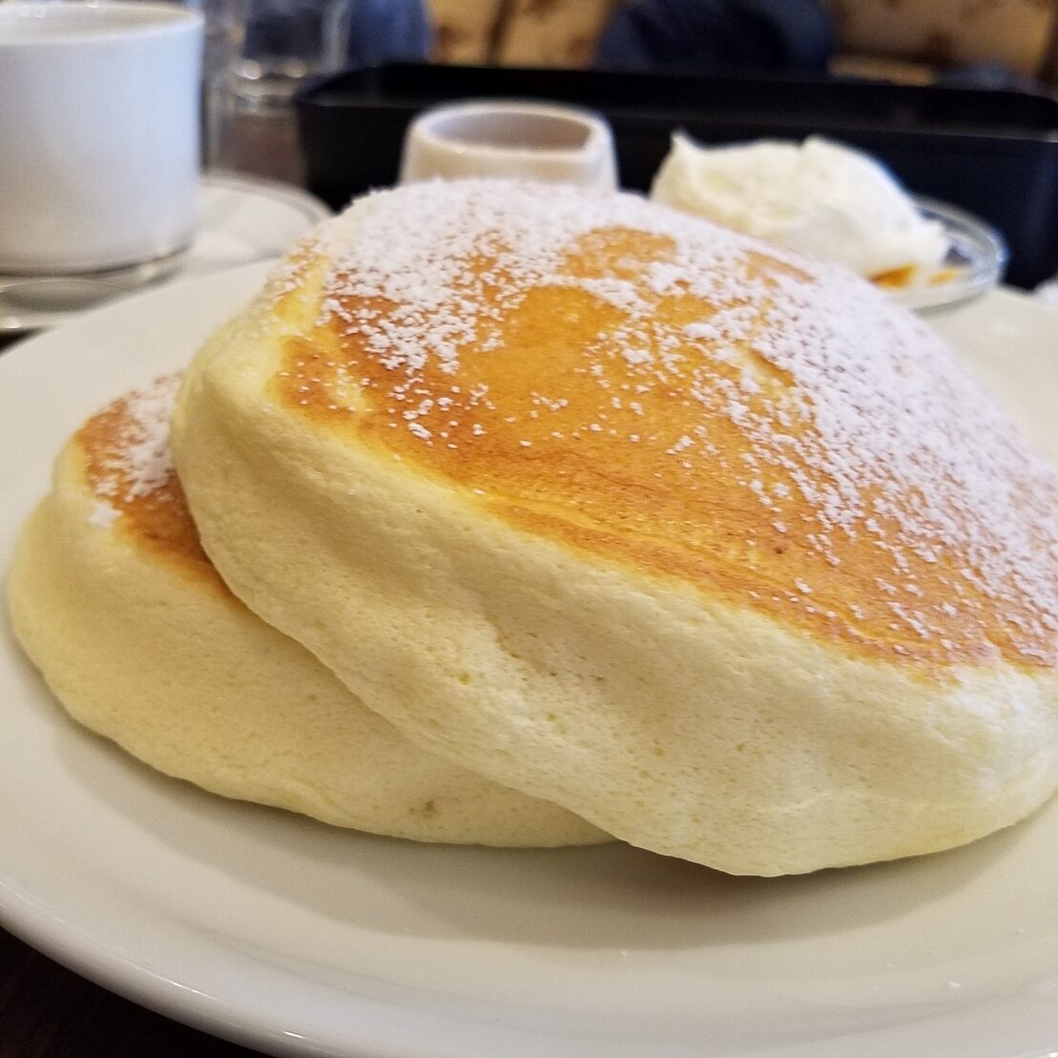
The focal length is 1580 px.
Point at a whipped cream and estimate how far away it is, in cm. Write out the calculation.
Location: (805, 202)
Edge pixels: (663, 162), (949, 244)
Span in pixels = √((949 - 663)² + (244 - 162)²) = 298 px
True span ≈ 7.0 cm
Distance = focal length · true span / span in pixels = 1580 · 7.0 / 298 = 37.1 cm
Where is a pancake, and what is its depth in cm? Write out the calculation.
Location: (217, 661)
Edge pixels: (35, 513), (576, 843)
Span in pixels = √((576 - 35)² + (843 - 513)²) = 634 px
True span ≈ 9.1 cm
Distance = focal length · true span / span in pixels = 1580 · 9.1 / 634 = 22.7 cm
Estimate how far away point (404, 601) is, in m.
0.214
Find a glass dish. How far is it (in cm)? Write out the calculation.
Location: (960, 261)
Edge pixels: (933, 310), (976, 217)
Span in pixels = √((976 - 933)² + (310 - 217)²) = 102 px
True span ≈ 2.4 cm
Distance = focal length · true span / span in pixels = 1580 · 2.4 / 102 = 37.2 cm
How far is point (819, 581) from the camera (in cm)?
21.5
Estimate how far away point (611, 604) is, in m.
0.209
